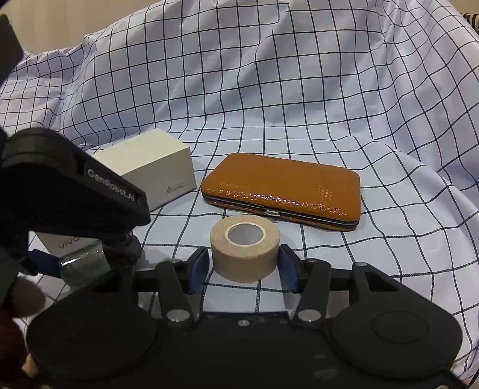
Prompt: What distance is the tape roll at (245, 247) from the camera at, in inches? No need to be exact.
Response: Its depth is about 5 inches.

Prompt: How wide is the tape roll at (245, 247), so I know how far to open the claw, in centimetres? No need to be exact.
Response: Probably around 4 centimetres.

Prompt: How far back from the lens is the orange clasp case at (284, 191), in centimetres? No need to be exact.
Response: Its depth is about 20 centimetres.

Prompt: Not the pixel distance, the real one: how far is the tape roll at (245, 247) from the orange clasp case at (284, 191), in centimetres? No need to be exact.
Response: Just about 9 centimetres.

